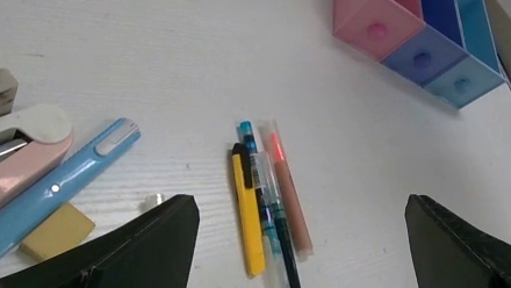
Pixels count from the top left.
- Within the frame, could more equal-width items be lined up side by side to the right of the tan eraser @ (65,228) than to its left?
= yes
- Is a right pan the correct fix for the light blue pen @ (1,231) being off-centre?
= no
- Would shifting the yellow pen @ (240,156) a little to the left in the picture bring it closer to the tan eraser there?
= yes
- Reading the picture like a line of English text, which of the light blue pen @ (1,231) or the yellow pen @ (240,156) would you reach first?
= the light blue pen
